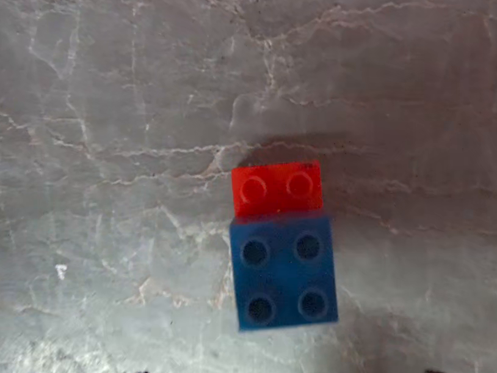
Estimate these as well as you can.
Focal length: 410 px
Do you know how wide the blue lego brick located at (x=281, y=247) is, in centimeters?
3.1 cm
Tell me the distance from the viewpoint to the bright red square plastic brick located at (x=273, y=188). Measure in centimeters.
14.5 cm
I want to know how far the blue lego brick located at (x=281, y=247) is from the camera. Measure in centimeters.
12.8 cm
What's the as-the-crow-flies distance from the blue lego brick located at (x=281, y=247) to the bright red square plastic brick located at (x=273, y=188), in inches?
0.9 in
